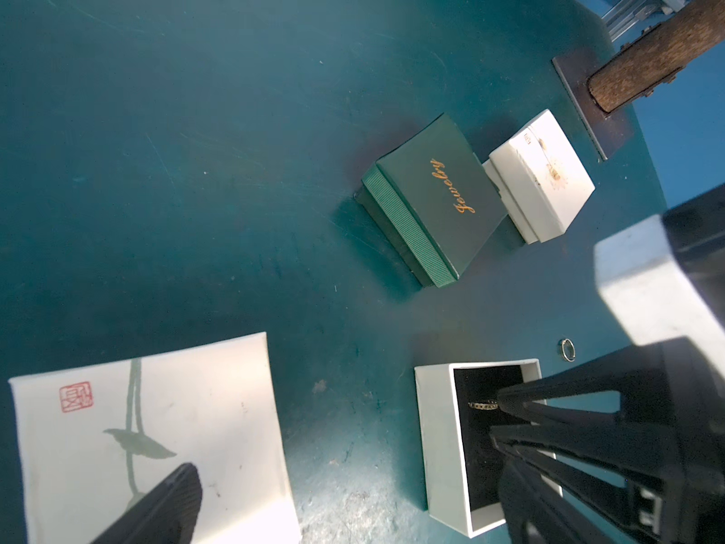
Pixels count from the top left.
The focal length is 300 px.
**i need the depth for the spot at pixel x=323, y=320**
17.6 cm

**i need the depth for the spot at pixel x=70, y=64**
14.6 cm

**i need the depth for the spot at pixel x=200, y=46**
18.1 cm

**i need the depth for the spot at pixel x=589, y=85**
43.9 cm

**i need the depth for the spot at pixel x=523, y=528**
7.9 cm

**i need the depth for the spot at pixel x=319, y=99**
21.3 cm

